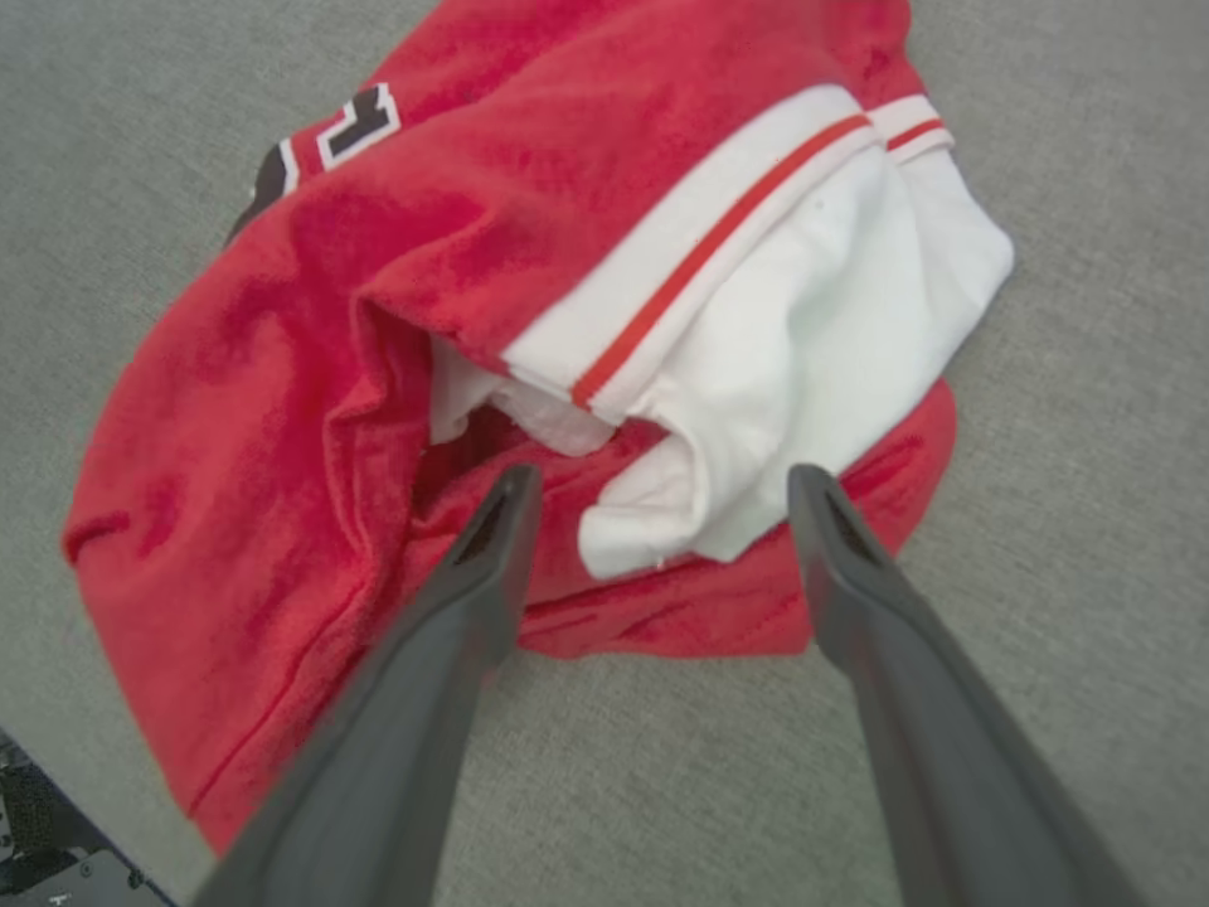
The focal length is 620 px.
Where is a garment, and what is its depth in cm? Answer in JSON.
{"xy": [608, 163], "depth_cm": 10.8}
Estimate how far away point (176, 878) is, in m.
0.146
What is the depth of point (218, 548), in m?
0.093
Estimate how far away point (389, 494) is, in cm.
10.0
